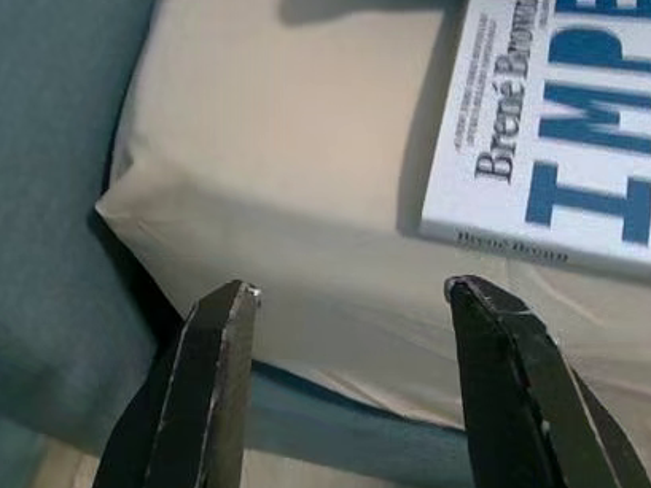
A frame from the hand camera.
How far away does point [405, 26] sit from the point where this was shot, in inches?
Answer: ~10.4 in
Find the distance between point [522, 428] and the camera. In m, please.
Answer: ~0.077 m
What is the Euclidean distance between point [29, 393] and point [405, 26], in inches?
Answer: ~9.1 in
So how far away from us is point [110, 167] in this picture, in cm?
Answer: ~28.2 cm
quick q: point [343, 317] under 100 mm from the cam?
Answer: No
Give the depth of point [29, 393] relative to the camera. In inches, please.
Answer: ~11.5 in
